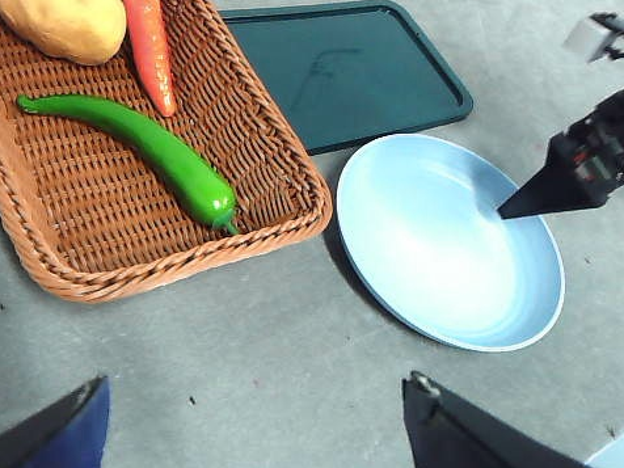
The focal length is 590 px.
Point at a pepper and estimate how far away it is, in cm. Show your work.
Position in the image: (177, 164)
Edges: (57, 95), (235, 209)
Size in pixels = √((235 - 57)² + (209 - 95)²) = 211 px
Physical size ≈ 14.1 cm
Depth = focal length × physical size / size in pixels = 590 × 14.1 / 211 = 39.4 cm
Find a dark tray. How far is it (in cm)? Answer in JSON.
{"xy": [346, 70], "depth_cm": 55.0}
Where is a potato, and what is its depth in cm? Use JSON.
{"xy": [60, 9], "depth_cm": 38.8}
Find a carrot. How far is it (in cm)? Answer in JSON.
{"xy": [146, 25], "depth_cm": 42.4}
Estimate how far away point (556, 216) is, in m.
0.547
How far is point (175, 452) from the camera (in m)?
0.334
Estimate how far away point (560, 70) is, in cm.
68.1
